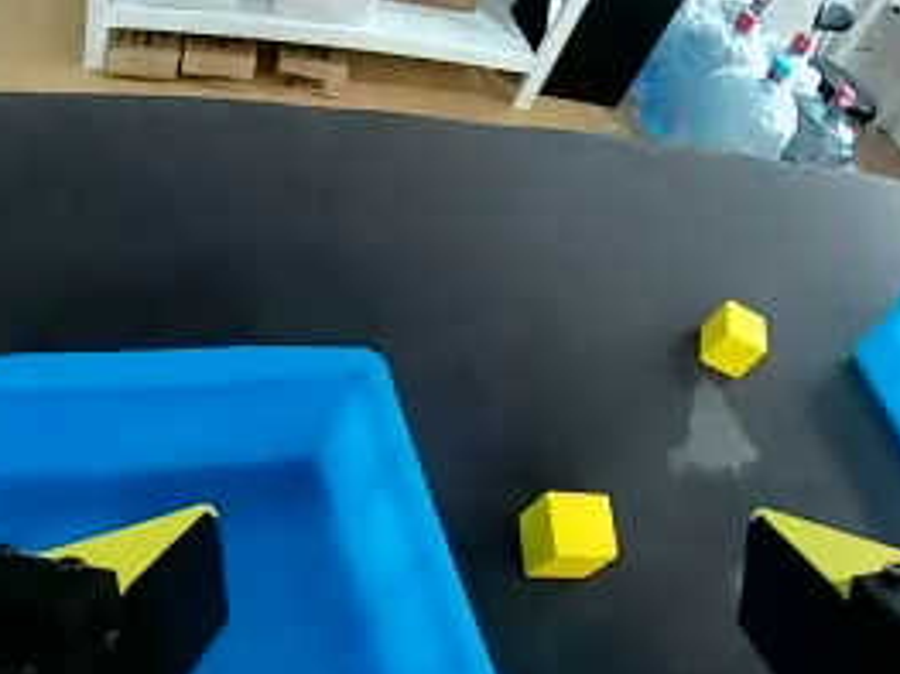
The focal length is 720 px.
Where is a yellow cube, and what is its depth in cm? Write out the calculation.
Pixel: (566, 532)
Endpoints: (521, 535), (614, 535)
Size in pixels = 614 - 521 = 93 px
Physical size ≈ 4.0 cm
Distance = focal length × physical size / size in pixels = 720 × 4.0 / 93 = 31.0 cm
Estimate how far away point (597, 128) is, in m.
1.969
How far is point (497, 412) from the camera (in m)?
0.344
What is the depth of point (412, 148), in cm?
45.1
